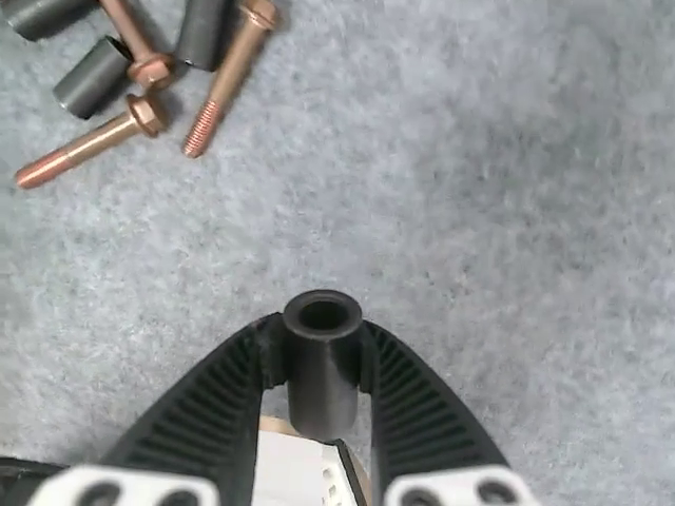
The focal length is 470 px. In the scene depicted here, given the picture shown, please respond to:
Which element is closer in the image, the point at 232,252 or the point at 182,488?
the point at 182,488

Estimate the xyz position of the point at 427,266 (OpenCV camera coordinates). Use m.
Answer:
(0.041, 0.007, 0.242)

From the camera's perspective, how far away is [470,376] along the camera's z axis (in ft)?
0.847

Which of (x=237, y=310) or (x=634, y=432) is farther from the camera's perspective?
(x=634, y=432)

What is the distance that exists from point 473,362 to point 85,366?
20.3 cm

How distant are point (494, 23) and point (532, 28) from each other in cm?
1.8

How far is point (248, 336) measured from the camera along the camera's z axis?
116 mm

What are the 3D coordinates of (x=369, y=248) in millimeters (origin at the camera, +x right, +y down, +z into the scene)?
(11, -3, 239)

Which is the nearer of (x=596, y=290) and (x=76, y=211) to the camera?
(x=76, y=211)

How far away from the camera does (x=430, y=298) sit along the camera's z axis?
9.71 inches

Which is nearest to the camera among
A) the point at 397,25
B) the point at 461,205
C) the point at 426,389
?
the point at 426,389

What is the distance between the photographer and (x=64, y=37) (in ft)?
0.690

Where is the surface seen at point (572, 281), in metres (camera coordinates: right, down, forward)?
(0.117, 0.015, 0.248)

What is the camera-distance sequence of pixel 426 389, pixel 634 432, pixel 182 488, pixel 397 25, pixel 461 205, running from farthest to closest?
pixel 634 432, pixel 461 205, pixel 397 25, pixel 426 389, pixel 182 488

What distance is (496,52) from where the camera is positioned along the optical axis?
219 mm

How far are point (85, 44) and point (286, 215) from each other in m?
0.116

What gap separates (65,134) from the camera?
8.67 inches

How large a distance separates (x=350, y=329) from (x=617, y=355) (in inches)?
8.26

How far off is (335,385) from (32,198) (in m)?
0.192

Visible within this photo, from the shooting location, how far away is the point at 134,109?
203mm

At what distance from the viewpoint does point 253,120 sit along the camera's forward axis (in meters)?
0.222

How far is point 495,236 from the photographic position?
240 mm

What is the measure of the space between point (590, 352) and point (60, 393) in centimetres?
28.2
